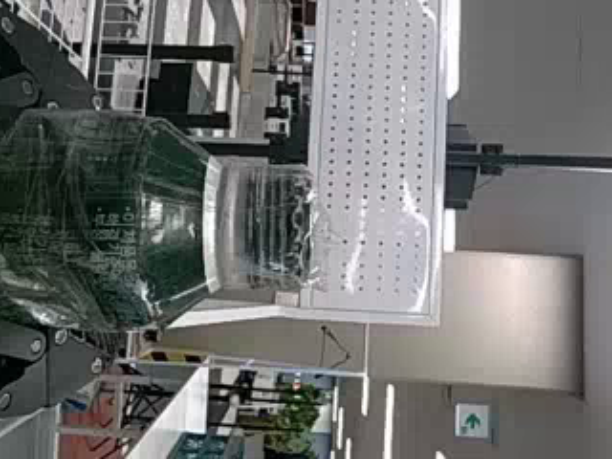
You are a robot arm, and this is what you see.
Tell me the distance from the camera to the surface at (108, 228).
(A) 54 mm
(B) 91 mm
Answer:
(B) 91 mm
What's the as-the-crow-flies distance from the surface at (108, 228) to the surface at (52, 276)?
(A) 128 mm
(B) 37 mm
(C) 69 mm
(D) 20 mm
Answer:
(D) 20 mm
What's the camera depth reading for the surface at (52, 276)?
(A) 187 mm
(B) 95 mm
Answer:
(B) 95 mm
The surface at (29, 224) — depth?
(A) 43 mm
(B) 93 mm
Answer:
(B) 93 mm
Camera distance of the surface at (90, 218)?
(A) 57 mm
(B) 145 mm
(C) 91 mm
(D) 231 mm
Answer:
(C) 91 mm
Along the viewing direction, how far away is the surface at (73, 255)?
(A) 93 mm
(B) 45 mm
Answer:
(A) 93 mm
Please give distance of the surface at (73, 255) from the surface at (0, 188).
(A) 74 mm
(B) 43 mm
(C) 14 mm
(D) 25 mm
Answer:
(D) 25 mm
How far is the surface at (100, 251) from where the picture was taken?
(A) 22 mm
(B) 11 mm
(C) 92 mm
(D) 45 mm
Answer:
(C) 92 mm
